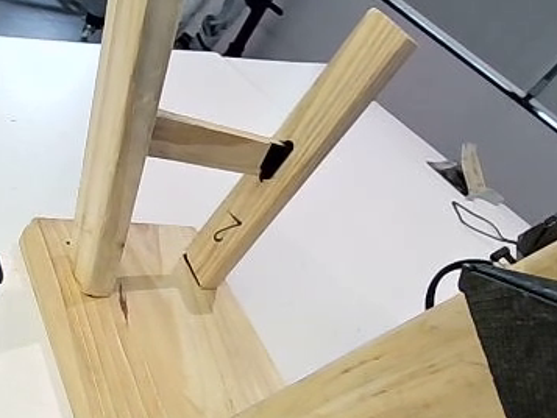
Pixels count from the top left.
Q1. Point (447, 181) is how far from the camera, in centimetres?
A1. 117.6 centimetres

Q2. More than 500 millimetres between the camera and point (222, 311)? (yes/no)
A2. No

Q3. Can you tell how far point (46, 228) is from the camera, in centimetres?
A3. 29.7 centimetres

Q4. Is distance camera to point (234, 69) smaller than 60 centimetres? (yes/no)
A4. No

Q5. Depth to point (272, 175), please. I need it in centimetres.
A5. 31.8 centimetres

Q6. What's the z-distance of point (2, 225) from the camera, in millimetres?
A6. 308 millimetres

